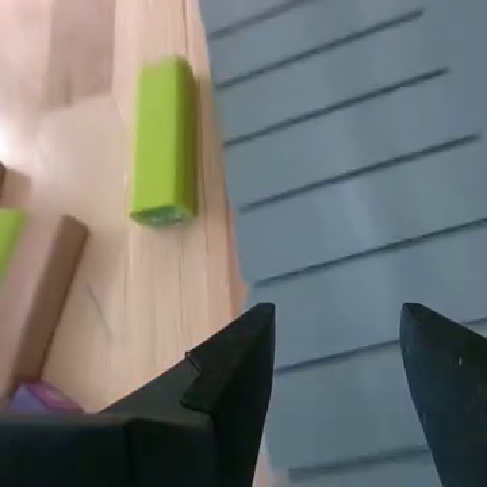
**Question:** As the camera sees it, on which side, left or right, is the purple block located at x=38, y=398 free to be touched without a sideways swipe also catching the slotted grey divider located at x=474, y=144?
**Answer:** left

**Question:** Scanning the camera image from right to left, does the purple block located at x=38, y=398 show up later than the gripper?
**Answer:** yes

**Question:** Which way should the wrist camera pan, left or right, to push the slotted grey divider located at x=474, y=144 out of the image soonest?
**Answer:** left

